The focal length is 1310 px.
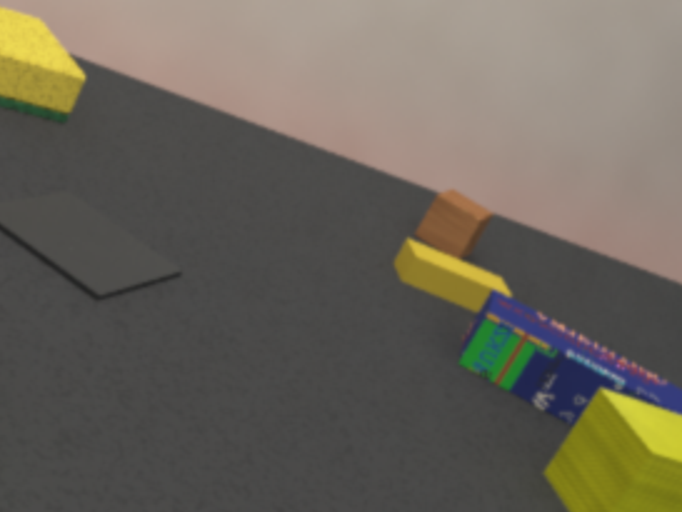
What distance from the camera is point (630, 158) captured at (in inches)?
48.12

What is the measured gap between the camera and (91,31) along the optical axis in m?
1.018

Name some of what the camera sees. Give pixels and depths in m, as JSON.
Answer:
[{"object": "block", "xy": [445, 275], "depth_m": 0.834}, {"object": "sponge", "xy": [13, 61], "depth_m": 0.750}]

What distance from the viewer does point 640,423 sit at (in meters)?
0.639

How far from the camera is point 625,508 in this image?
0.623 metres
